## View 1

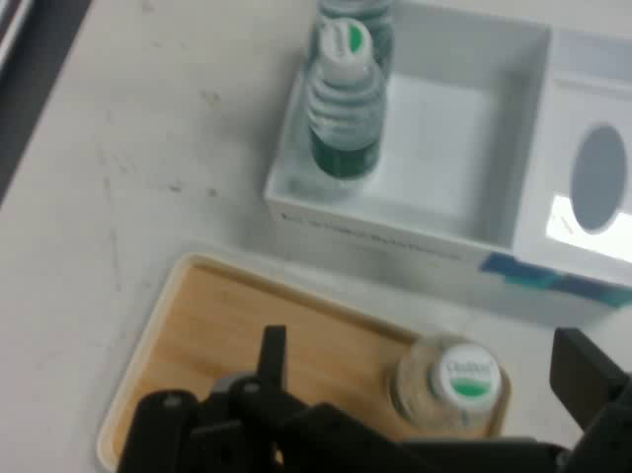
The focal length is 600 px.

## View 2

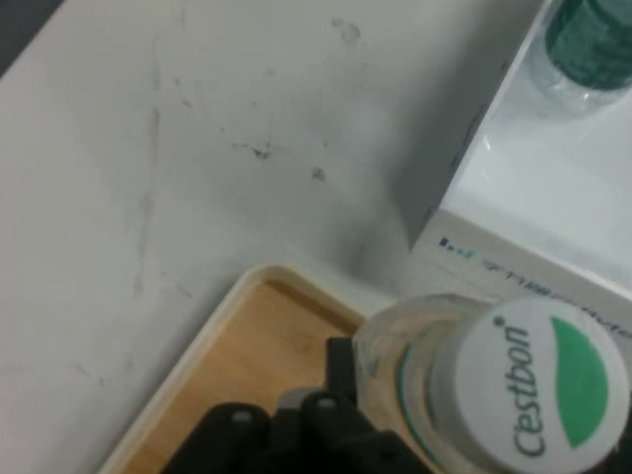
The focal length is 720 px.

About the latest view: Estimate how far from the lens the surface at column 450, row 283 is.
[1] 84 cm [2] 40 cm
2

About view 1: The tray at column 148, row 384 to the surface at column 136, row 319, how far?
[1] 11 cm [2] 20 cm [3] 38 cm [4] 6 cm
4

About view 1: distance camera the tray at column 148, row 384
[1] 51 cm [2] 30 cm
1

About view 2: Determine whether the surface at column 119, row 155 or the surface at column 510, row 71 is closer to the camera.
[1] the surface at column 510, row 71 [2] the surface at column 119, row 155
1

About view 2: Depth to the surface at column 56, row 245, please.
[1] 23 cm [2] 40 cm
2

